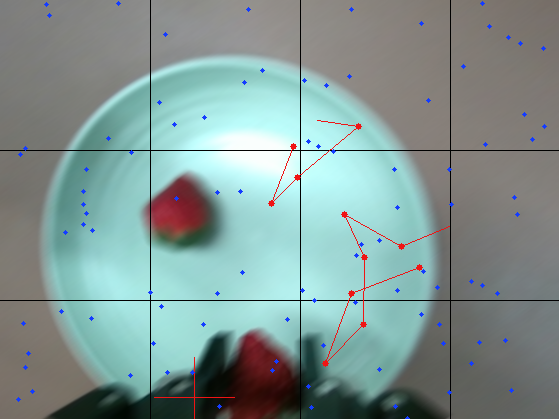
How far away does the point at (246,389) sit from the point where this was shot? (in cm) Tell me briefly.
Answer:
It's roughly 13.4 cm from the lens.
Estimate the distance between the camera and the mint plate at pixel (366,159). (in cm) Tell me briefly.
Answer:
That's 19.4 cm.
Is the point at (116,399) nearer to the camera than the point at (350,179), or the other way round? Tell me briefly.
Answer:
Going with the point at (116,399).
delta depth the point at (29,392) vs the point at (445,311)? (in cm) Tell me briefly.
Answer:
By about 4.5 cm.
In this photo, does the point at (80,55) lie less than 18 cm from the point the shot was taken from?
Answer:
no
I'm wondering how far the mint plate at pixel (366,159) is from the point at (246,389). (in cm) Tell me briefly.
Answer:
Somewhere around 11.9 cm.
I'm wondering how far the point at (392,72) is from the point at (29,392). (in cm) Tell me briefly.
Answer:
Best guess: 29.7 cm.
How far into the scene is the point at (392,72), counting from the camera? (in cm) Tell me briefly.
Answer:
The point at (392,72) sits about 19.9 cm away.
